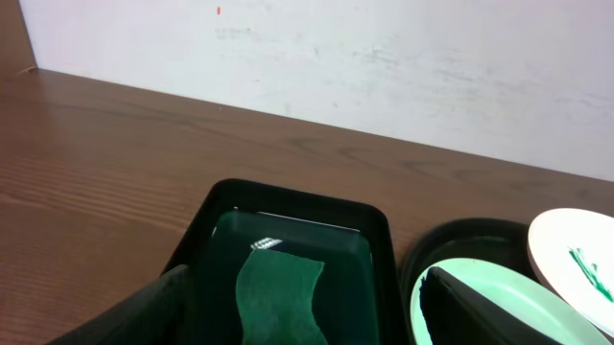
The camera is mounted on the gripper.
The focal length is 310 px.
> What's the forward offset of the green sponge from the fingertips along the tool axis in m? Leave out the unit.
0.124
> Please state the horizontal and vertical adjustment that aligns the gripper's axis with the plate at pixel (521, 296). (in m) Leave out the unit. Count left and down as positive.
(-0.214, +0.177)
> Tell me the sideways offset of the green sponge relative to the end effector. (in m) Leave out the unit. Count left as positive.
+0.025
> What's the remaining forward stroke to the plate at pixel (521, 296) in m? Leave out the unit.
0.154
